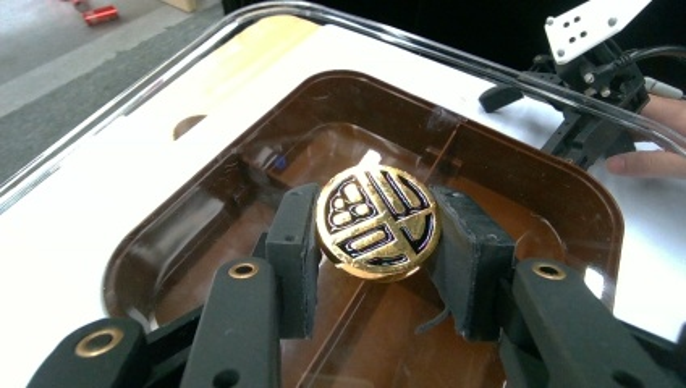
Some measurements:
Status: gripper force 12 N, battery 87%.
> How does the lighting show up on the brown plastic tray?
Shiny reflections and glare
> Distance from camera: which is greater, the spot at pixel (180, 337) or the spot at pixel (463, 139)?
The spot at pixel (463, 139).
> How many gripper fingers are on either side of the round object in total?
There are two gripper fingers, one on each side.
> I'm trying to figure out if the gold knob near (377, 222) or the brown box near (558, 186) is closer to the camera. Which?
The gold knob.
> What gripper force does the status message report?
The reported gripper force is 12 N.
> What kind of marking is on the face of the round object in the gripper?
Dark lines and shapes on gold
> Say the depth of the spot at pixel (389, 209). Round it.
9 cm.
